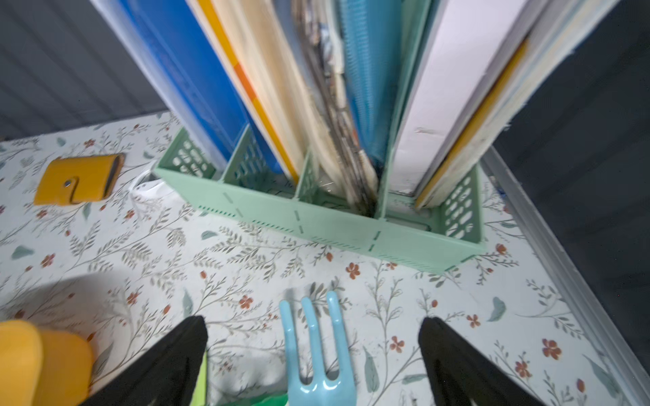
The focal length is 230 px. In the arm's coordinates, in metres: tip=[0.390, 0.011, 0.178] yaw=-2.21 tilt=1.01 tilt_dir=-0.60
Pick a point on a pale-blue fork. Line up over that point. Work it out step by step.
Pale-blue fork: at (315, 351)
Going straight down, the gripper lands at: (327, 340)
Offset right in the picture ~ -0.013 m
Offset up in the picture ~ -0.008 m
Picture right, in the arm's axes = (cos(yaw), sin(yaw)) = (cos(-2.21), sin(-2.21)) = (-0.597, -0.803)
Picture up, in the arm's axes = (-sin(yaw), cos(yaw)) = (0.803, -0.597)
Move = offset right * picture right + offset up * picture up = -0.013 * (-0.597, -0.803) + (-0.008) * (0.803, -0.597) = (0.001, 0.015) m
New position = tip + move = (0.390, 0.011) + (0.001, 0.015) = (0.391, 0.026) m
Length of the move = sqrt(0.001**2 + 0.015**2) = 0.015 m
Lined up to begin with (within 0.02 m)? 0.015 < 0.02, so yes
